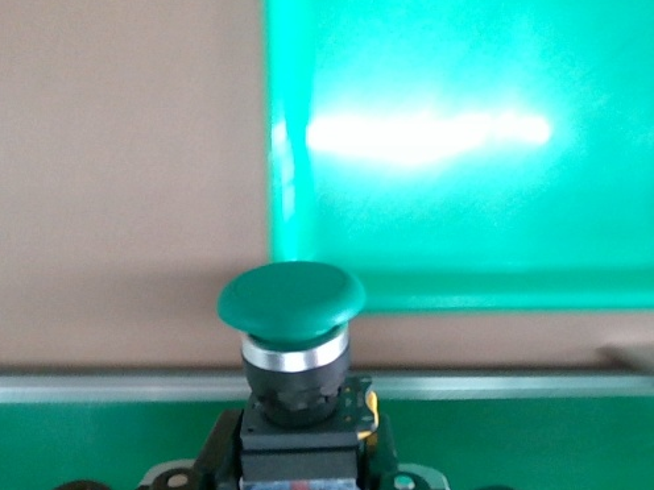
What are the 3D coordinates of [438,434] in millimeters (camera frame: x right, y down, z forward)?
(50, 86, 226)

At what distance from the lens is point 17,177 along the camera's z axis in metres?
0.296

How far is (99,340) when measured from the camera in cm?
30.1

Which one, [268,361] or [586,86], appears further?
[586,86]

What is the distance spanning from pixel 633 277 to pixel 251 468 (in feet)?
0.792

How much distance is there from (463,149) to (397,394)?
139 mm

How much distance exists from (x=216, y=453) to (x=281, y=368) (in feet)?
0.103

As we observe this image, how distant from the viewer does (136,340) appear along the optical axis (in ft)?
0.983

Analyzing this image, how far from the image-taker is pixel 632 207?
27.7 cm

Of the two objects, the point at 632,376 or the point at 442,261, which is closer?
the point at 632,376

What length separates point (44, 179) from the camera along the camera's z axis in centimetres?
29.5

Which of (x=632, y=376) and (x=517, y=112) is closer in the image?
(x=632, y=376)

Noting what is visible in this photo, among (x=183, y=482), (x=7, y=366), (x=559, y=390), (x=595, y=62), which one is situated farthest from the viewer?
(x=7, y=366)

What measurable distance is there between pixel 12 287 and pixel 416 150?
0.810ft

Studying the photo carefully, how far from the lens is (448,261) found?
0.937ft

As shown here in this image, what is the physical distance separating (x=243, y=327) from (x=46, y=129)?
233 millimetres

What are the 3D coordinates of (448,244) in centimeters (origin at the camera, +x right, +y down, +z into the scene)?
(6.9, 0.0, 28.5)

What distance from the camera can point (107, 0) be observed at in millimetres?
285

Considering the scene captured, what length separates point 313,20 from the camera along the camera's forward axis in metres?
0.280

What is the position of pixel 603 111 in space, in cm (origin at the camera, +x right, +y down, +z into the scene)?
(15.0, -7.3, 27.3)

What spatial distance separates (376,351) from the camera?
292 millimetres

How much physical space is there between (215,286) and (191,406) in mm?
78

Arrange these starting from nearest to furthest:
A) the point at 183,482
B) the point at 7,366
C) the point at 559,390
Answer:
the point at 183,482 → the point at 559,390 → the point at 7,366
